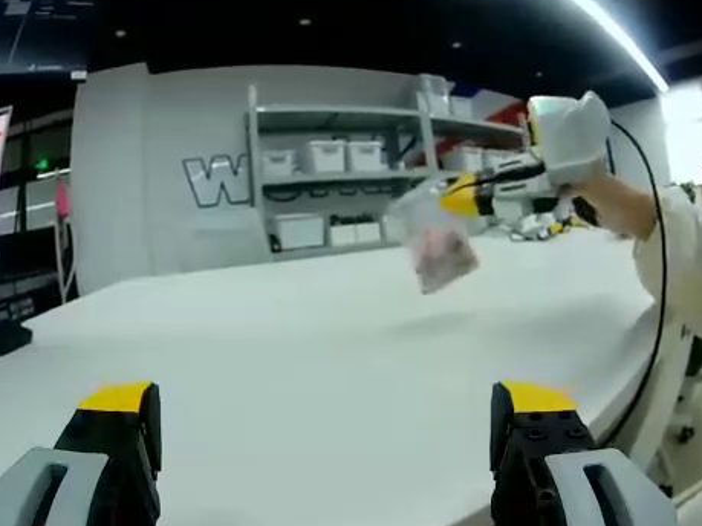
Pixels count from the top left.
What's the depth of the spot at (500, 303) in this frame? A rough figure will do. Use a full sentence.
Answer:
The distance between the camera and the spot at (500, 303) comes out to 0.4 meters.
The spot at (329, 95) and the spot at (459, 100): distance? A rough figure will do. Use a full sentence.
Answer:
Between the spot at (329, 95) and the spot at (459, 100), the distance is 1.4 meters.
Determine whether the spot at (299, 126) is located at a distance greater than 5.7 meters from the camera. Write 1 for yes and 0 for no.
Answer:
0
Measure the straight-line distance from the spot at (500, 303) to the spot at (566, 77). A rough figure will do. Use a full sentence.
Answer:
Going straight from the spot at (500, 303) to the spot at (566, 77) covers 5.3 meters.
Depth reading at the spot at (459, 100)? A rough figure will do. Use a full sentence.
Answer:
The distance between the lens and the spot at (459, 100) is 3.1 meters.
